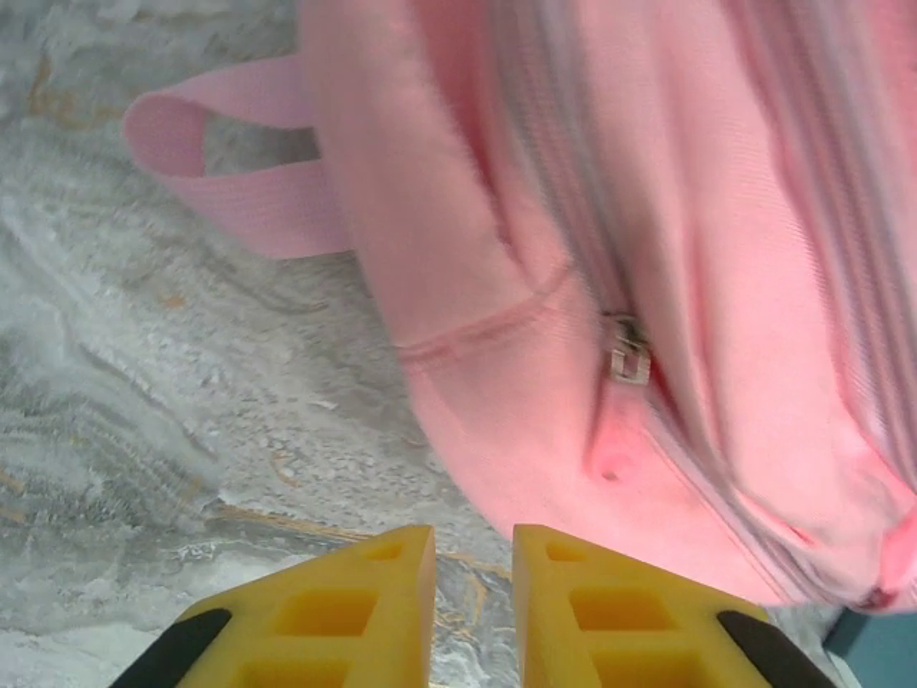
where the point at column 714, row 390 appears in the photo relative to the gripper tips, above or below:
above
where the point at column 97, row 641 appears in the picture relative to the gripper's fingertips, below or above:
below
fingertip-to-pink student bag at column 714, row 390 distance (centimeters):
8.2
